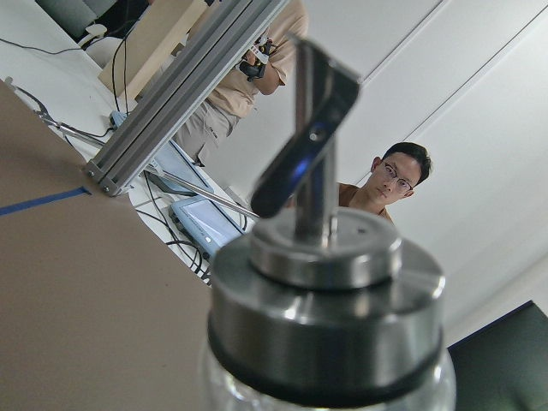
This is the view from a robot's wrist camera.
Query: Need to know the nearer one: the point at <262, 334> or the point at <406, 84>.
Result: the point at <262, 334>
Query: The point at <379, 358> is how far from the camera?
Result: 5.7 inches
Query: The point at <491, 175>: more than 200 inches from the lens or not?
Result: no
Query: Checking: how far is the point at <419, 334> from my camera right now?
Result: 6.0 inches
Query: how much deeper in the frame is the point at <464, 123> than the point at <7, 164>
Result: 69.9 inches
